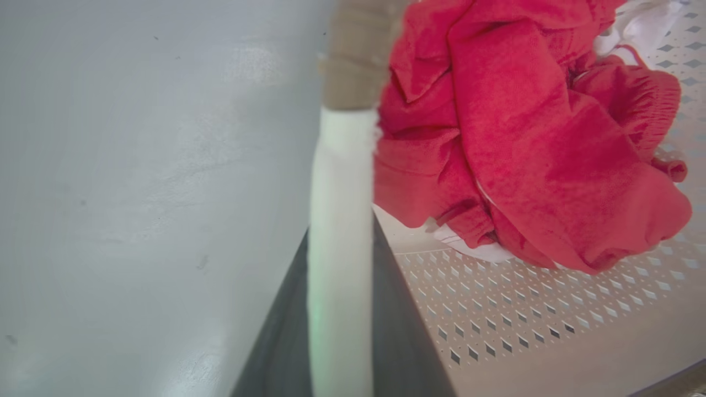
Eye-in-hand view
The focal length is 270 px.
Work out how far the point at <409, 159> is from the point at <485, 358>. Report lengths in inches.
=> 5.5
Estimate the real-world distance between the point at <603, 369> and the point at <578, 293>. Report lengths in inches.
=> 2.4
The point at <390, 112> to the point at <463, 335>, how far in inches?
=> 6.4
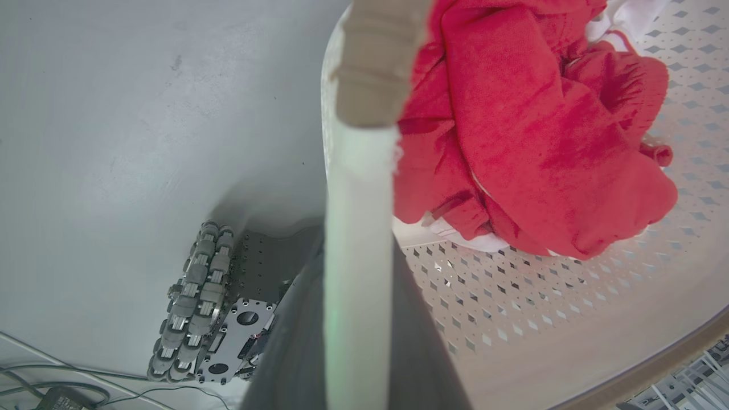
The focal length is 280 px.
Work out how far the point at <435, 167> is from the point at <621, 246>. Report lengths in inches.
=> 7.6
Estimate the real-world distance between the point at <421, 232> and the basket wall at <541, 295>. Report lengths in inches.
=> 4.2
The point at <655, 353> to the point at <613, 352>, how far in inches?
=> 1.2
